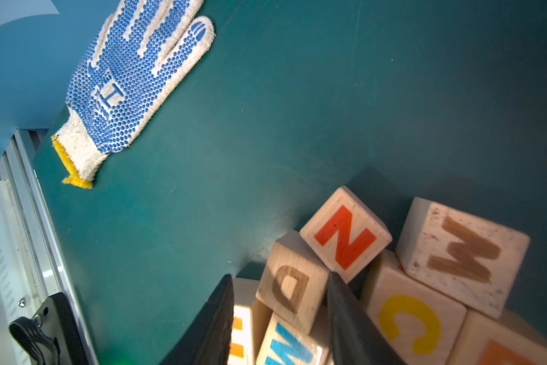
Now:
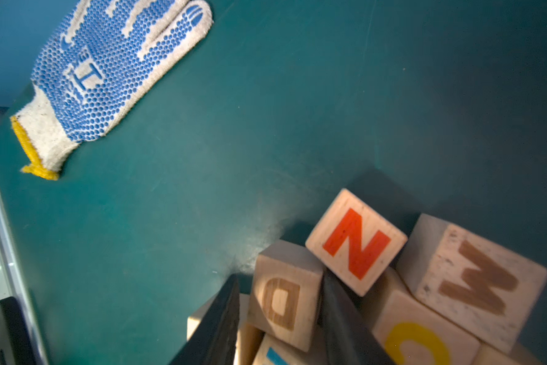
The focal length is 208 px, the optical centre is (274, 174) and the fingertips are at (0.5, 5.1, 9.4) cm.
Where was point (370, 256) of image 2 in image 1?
[355, 250]
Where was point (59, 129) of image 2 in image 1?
[90, 143]
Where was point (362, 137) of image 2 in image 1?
[356, 128]
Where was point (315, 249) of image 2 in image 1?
[308, 239]
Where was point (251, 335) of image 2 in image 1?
[262, 312]
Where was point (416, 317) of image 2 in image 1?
[406, 291]
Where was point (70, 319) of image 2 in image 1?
[109, 310]
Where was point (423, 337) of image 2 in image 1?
[415, 308]
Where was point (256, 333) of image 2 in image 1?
[266, 311]
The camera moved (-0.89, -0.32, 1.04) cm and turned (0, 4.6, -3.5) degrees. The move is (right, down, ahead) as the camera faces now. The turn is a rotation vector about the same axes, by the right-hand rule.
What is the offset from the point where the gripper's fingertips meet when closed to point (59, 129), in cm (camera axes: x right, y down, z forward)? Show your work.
Same point in image 1: (90, 143)
Lens distortion: small
Without the rotation = (90, 143) rotated by (0, -4.6, 3.5) degrees = (60, 128)
Parallax in x = 60 - 59 = 1 px, too small to triangulate
Depth ≈ 18.1 cm
Right of the camera ≈ -18.8 cm
Down from the camera ≈ -3.6 cm
From the fingertips = (right, down, depth) - fingertips = (-18.8, -3.6, 18.1) - (0.5, 5.1, 9.4) = (-19.3, -8.7, 8.7) cm
Between the fingers? no
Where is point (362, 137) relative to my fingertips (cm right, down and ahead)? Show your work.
Same point in image 1: (356, 128)
Lens distortion: small
Without the rotation = (356, 128) rotated by (0, -4.6, 3.5) degrees = (340, 134)
Parallax in x = 340 - 362 = -22 px
Pixels from centre = 340 - 274 = 66 px
Depth = (focal length * move right - pixels from centre * move ahead) / parallax = (208 * (-0.89) - 66 * 1.04) / (-22) = (-185.12 - 68.64) / (-22) = -253.76 / (-22) = 11.5 cm
Right of the camera = (x - centre x) * depth / focal length = (362 - 274) * 11.5 / 208 = 4.9 cm
Down from the camera = (y - centre y) * depth / focal length = (137 - 174) * 11.5 / 208 = -2.0 cm
From the fingertips = (right, down, depth) - fingertips = (4.9, -2.0, 11.5) - (0.5, 5.1, 9.4) = (4.4, -7.1, 2.1) cm
Between the fingers? no
